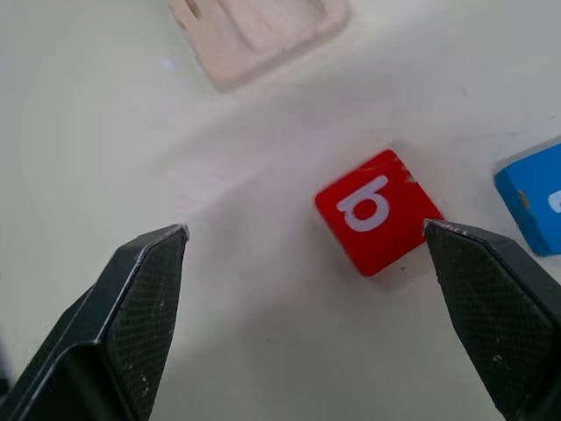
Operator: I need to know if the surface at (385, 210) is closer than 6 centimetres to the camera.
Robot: No
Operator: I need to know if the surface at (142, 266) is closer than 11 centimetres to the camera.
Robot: Yes
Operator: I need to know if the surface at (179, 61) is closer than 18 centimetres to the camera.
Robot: Yes
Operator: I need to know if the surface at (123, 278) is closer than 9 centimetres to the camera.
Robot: Yes
